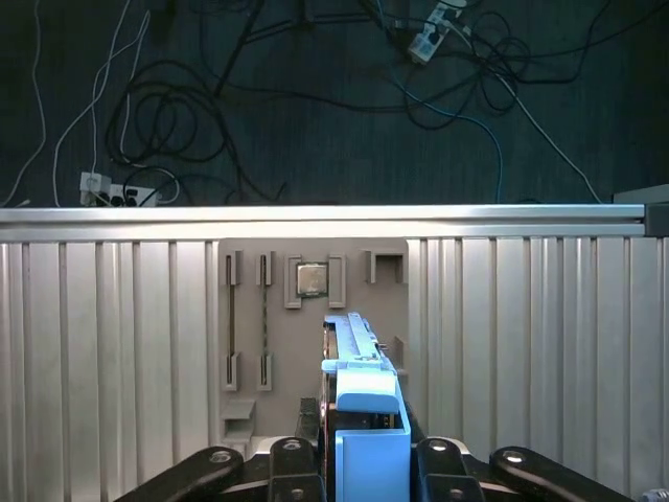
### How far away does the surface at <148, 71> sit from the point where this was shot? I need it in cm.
128.7 cm

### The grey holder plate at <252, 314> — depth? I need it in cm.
45.0 cm

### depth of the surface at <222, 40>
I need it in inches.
50.6 in

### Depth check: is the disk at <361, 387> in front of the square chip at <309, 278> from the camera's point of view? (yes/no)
Yes

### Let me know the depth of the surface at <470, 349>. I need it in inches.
18.5 in

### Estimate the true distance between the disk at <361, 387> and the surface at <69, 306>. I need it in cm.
45.0 cm

